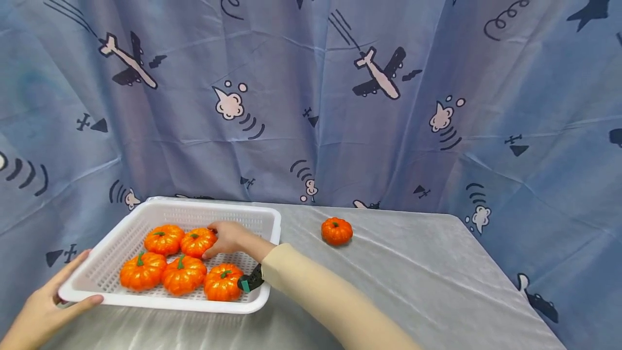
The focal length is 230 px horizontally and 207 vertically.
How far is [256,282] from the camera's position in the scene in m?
0.404

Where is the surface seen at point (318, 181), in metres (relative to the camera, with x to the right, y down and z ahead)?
(0.052, 0.020, 0.695)

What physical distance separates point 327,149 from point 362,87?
0.644ft

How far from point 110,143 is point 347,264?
0.655m

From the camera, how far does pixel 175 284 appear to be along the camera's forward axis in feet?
1.486

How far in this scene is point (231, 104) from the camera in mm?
607

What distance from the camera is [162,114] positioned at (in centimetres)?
60.4

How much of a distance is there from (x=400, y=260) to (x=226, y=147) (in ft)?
1.887

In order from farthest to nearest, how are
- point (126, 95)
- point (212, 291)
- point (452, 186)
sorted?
point (452, 186) > point (126, 95) > point (212, 291)

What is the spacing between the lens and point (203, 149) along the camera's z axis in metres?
0.656

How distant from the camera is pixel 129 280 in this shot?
453 millimetres

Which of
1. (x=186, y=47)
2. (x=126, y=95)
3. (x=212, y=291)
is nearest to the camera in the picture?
(x=212, y=291)

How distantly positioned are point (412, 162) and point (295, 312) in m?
0.527

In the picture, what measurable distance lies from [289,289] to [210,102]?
513mm

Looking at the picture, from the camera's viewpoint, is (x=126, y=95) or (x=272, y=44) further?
(x=126, y=95)

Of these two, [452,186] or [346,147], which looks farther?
[452,186]

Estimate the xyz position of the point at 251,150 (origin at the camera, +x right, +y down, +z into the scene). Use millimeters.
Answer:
(-145, -80, 683)

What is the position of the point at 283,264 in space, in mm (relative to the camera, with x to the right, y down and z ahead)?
(-29, 158, 374)

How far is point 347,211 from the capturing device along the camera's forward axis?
0.757m

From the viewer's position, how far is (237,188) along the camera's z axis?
72.4 centimetres

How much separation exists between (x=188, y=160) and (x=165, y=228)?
0.218 meters

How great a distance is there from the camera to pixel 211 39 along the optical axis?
0.525 meters

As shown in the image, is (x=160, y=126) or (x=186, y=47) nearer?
(x=186, y=47)
